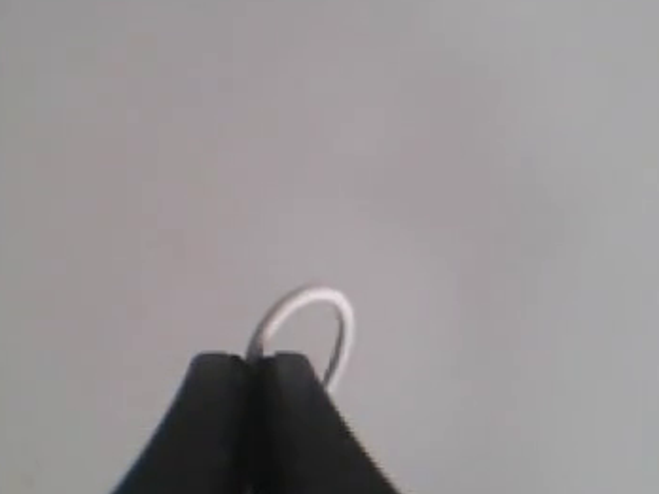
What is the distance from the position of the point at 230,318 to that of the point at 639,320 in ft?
0.858

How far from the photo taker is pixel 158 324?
26.48 inches

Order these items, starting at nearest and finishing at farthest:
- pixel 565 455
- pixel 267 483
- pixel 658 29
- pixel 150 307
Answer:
1. pixel 267 483
2. pixel 658 29
3. pixel 565 455
4. pixel 150 307

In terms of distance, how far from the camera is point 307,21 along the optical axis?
1.905 ft

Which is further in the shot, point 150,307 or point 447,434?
point 150,307

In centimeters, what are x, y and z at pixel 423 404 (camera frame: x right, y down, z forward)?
(5.6, 9.4, 58.3)

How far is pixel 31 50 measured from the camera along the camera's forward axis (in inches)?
27.25

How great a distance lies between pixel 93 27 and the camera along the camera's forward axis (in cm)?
66.1

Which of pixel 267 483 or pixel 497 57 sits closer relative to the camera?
pixel 267 483

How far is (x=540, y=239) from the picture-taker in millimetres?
536

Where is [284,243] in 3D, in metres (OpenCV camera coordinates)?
(-0.029, -0.002, 0.613)

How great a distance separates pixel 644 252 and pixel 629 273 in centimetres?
1.4

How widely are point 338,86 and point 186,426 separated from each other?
496mm

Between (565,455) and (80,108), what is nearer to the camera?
(565,455)

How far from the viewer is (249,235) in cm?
62.6

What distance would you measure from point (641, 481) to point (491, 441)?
0.263 ft

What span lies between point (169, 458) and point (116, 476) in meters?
0.649

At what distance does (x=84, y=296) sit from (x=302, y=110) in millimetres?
236

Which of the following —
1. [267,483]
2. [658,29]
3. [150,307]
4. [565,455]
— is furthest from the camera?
[150,307]

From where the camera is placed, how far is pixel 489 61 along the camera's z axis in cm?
53.3

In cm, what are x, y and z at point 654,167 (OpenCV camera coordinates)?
(16.8, -4.2, 50.5)

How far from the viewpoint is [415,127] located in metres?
0.559

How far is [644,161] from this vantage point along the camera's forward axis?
0.506 meters
